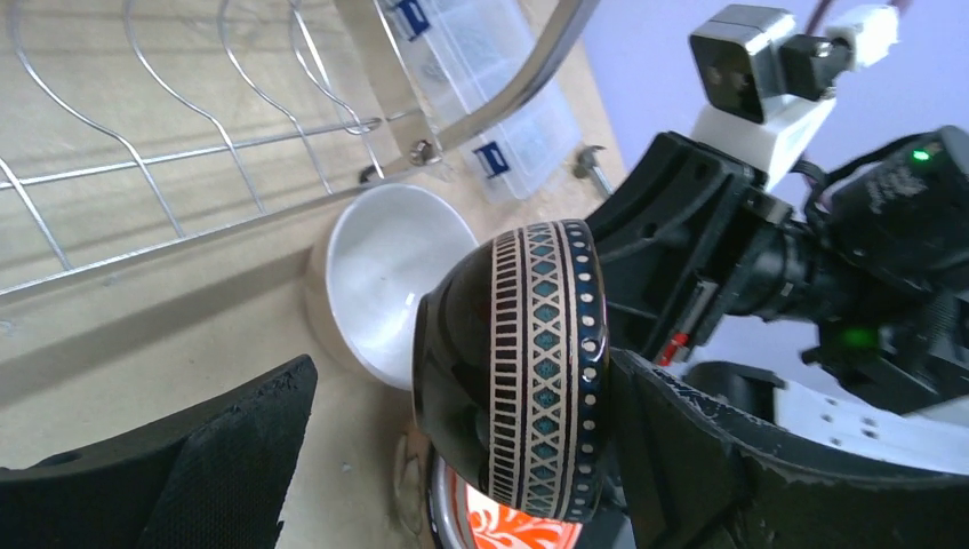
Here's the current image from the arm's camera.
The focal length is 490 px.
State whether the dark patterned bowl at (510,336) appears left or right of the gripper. right
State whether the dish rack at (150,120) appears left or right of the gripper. left
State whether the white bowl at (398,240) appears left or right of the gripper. left
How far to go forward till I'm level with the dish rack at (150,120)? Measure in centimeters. 13.8
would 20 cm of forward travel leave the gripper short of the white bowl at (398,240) nope
